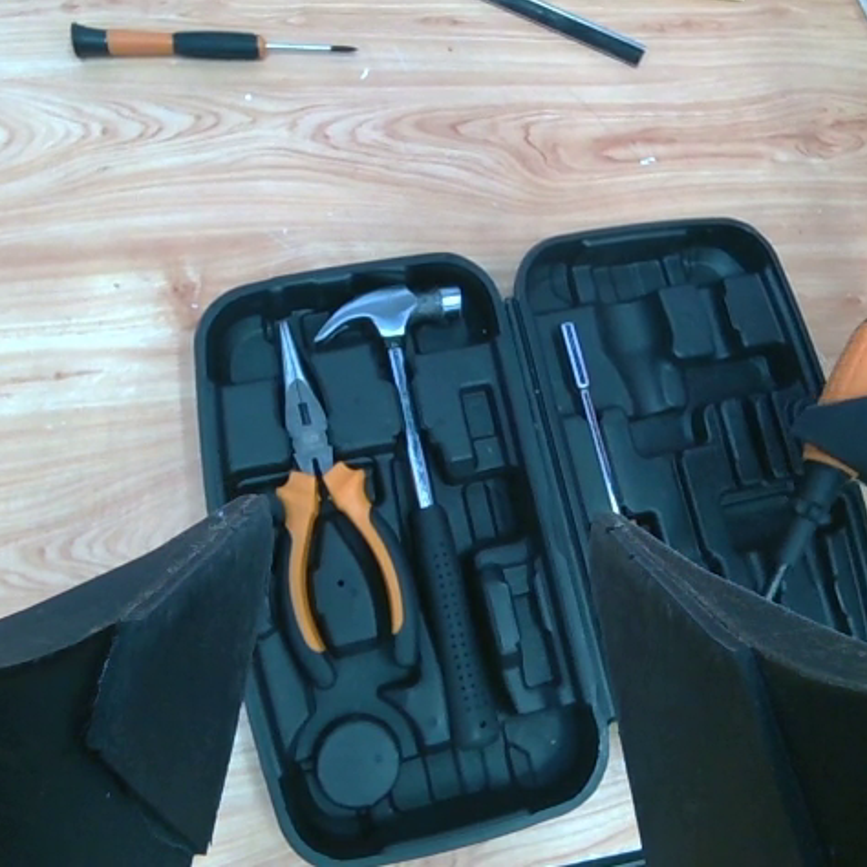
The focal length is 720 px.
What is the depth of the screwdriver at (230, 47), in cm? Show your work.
Real size ~ 12.9 cm
Opposite edges: (71, 40), (329, 52)
Apparent size = sqrt((329 - 71)**2 + (52 - 40)**2) = 258 px
Distance from the camera = focal length * real size / apparent size = 720 * 12.9 / 258 = 36.0 cm
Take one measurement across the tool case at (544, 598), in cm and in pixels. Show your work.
Real size ~ 23.8 cm
Opposite edges: (482, 270), (583, 798)
Apparent size = sqrt((583 - 482)**2 + (798 - 270)**2) = 538 px
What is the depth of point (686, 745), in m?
0.092
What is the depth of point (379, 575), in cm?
31.6
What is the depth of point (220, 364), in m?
0.325
